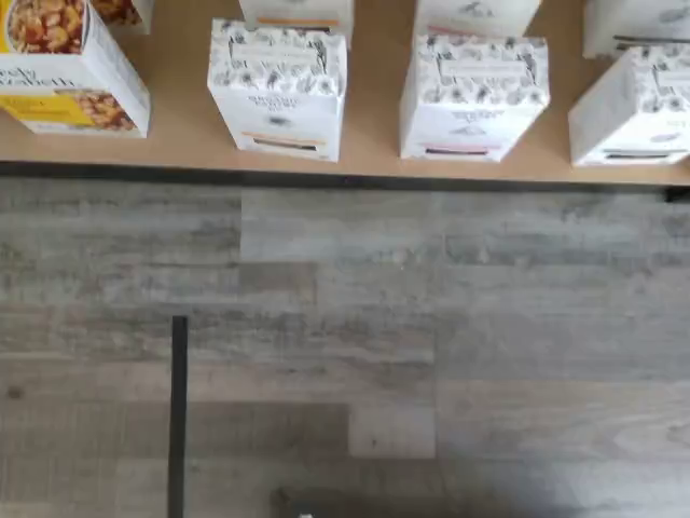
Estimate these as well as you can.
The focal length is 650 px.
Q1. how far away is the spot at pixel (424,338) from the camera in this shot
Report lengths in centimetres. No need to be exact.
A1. 81 centimetres, roughly.

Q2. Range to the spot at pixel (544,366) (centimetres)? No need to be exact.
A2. The camera is 81 centimetres from the spot at pixel (544,366).

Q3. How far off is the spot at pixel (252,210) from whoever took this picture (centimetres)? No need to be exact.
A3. I'd say 84 centimetres.

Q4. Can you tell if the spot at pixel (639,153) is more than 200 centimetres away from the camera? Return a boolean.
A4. False

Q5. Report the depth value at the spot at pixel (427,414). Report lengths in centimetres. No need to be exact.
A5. Roughly 80 centimetres from the viewpoint.

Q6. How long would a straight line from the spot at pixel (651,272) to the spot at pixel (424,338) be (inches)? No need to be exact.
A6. It's about 12 inches.

